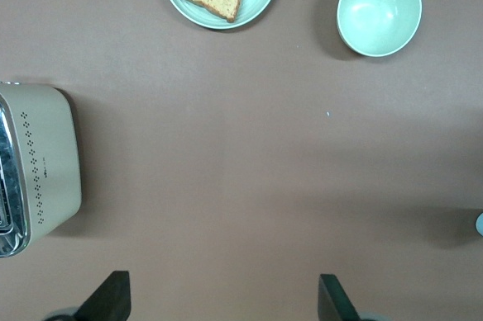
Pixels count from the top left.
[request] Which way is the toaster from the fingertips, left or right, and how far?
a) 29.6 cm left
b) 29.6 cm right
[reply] a)
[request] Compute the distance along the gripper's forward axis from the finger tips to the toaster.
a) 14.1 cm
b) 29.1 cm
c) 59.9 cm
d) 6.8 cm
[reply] b)
